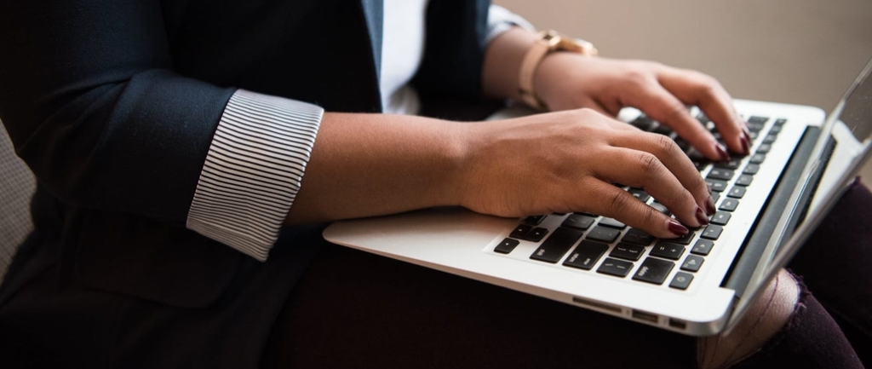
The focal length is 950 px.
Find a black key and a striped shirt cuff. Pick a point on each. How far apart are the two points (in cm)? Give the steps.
Black key: at (556, 245), depth ≈ 63.8 cm
Striped shirt cuff: at (253, 170), depth ≈ 66.9 cm
Gap in the image plane ≈ 21.7 cm
Depth gap = 66.9 - 63.8 = 3.1 cm
Straight-line distance = √(gap in the image plane² + depth gap²) = √(21.7² + 3.1²) = 21.9 cm
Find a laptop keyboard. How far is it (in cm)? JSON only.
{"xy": [634, 244], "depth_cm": 63.5}
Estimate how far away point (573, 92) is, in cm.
90.5
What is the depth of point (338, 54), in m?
0.775
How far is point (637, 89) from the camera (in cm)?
85.5
